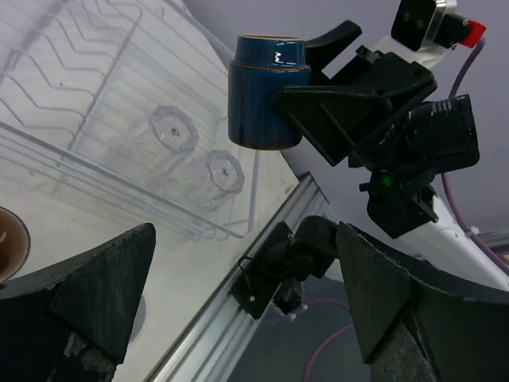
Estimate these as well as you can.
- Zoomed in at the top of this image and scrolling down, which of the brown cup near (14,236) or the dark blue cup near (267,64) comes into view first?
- the dark blue cup
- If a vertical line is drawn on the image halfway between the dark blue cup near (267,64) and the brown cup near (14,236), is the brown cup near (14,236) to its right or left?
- left
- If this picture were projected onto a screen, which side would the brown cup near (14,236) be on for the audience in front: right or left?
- left
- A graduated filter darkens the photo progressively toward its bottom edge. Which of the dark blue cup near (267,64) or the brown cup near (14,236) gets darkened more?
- the brown cup
